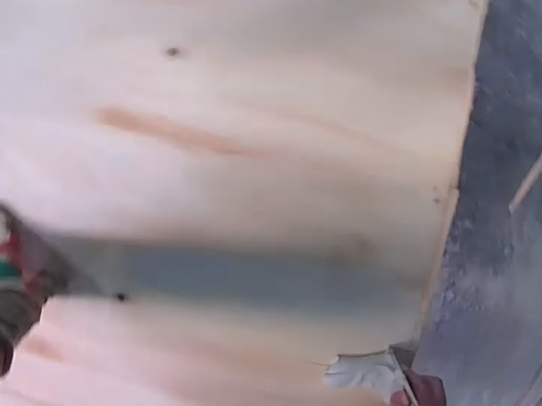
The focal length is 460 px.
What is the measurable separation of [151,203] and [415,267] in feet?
1.081

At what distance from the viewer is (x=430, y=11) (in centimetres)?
53.8

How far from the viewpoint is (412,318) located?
0.556 m

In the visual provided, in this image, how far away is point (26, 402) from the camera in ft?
1.714

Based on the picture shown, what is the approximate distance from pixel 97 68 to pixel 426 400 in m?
0.538

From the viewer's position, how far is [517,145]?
1.136 metres

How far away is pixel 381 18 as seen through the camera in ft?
1.755

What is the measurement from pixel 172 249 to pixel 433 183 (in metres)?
0.327

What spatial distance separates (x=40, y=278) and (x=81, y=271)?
0.053m

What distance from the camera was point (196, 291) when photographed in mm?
524

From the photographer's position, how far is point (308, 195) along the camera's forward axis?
21.08 inches

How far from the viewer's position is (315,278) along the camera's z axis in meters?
0.539

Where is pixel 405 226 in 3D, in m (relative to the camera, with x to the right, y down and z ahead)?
(0.166, 0.029, 0.549)

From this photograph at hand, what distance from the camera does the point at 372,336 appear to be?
548 mm

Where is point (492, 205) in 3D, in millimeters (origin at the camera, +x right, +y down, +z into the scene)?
(592, 3, 1131)

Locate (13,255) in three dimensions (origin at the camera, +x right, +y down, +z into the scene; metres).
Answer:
(-0.295, 0.055, 0.462)
